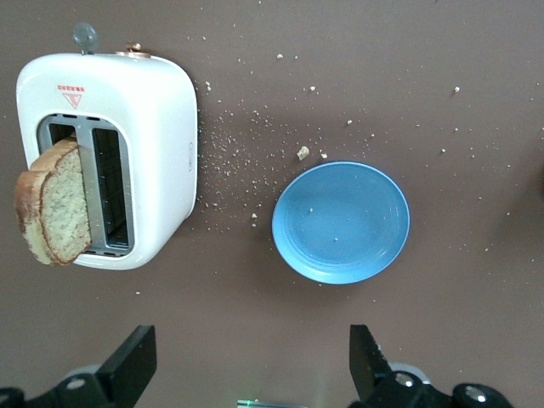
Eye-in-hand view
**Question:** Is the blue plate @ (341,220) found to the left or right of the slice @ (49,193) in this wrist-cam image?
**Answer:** Right.

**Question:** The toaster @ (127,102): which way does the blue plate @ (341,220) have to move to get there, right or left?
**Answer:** Left.

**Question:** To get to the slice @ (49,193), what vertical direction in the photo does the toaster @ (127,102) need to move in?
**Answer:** Down.

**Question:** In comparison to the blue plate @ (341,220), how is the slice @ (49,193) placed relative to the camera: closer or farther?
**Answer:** Closer.

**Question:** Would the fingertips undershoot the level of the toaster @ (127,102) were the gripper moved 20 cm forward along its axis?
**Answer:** Nope.

